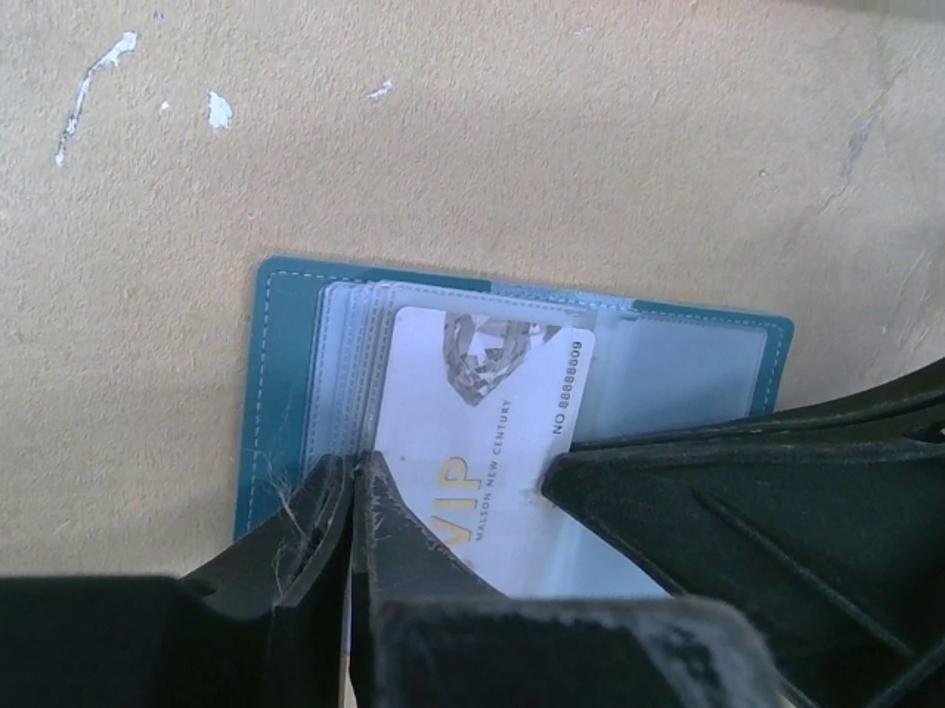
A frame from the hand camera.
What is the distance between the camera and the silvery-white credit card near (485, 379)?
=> Looks like 0.159 metres.
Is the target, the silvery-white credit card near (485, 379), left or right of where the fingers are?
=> Right, no doubt.
